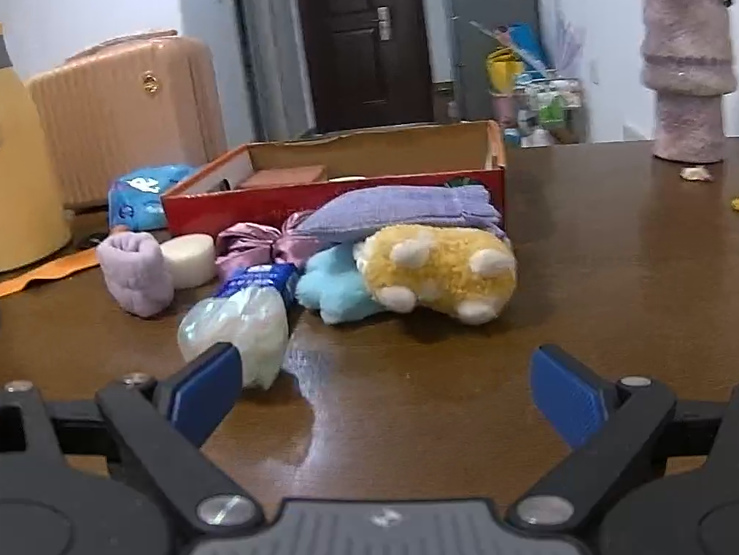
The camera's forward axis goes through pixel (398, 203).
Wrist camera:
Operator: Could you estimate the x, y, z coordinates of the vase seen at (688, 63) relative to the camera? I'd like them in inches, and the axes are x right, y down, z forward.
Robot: (14.5, -7.8, 22.7)
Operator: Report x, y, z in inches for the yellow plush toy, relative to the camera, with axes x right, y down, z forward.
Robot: (1.6, 1.1, 13.1)
